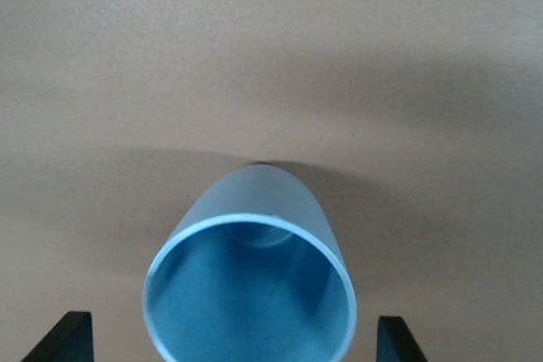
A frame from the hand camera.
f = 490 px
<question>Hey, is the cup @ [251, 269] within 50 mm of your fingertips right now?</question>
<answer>No.</answer>
